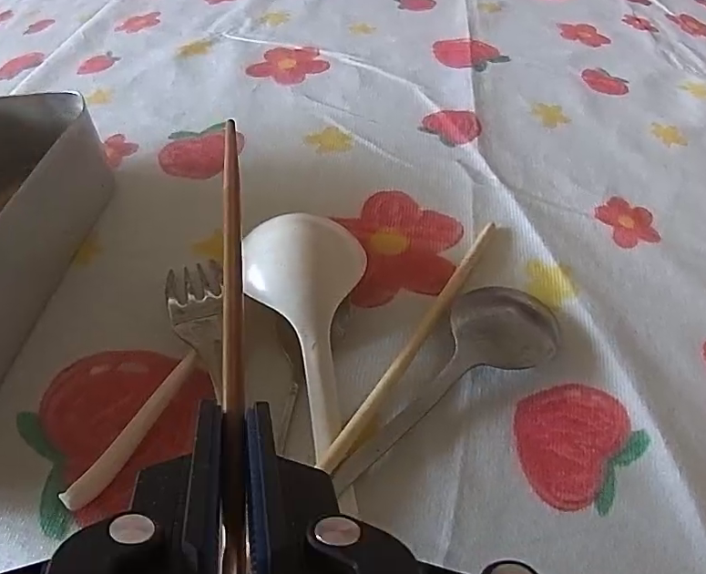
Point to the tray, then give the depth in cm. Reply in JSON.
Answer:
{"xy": [18, 270], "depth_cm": 20.6}

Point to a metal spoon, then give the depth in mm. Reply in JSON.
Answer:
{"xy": [501, 324], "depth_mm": 215}

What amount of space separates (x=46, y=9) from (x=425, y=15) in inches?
16.81

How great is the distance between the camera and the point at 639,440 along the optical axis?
0.184m

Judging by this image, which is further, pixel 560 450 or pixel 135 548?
pixel 560 450

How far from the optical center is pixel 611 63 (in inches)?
14.25

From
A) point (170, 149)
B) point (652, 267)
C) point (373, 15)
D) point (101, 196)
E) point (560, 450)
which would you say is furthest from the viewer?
point (373, 15)

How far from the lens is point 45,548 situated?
15.8cm

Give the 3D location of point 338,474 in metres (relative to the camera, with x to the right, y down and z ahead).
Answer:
(-0.003, 0.062, 0.180)

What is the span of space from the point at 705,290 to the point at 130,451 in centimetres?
25.6

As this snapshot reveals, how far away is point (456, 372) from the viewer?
20.0 cm

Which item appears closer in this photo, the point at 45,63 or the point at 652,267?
the point at 652,267

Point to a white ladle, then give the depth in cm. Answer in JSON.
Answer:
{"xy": [305, 270], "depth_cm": 20.3}

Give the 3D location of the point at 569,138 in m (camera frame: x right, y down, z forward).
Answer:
(0.127, -0.082, 0.298)

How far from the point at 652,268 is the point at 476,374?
107mm

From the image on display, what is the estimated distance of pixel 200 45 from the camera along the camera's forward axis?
0.392m

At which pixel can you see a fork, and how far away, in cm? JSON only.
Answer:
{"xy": [198, 306], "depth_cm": 22.6}

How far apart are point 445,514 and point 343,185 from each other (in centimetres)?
16.5

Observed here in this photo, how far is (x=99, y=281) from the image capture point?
23.9cm

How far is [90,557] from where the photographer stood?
6.6cm

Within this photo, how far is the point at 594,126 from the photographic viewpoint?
307 mm
